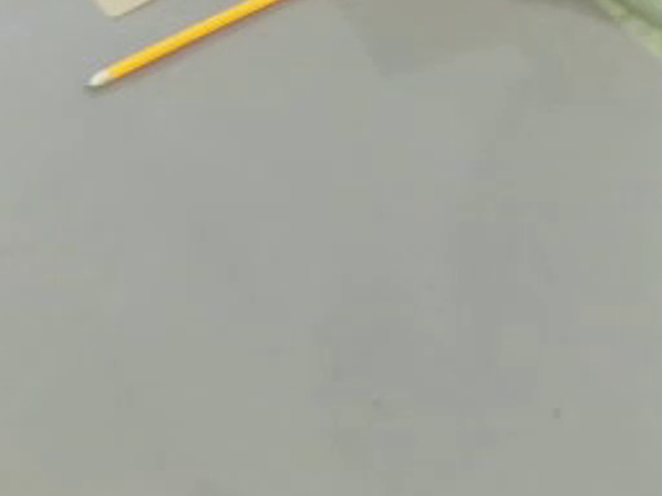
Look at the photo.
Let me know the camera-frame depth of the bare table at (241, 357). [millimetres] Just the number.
458
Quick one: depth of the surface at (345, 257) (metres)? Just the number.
0.485
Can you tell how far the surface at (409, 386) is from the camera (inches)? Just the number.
17.9
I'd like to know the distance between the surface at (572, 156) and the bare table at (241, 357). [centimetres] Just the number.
21.9
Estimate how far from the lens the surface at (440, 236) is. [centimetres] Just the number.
49.3
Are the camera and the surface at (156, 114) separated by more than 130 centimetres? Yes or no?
No
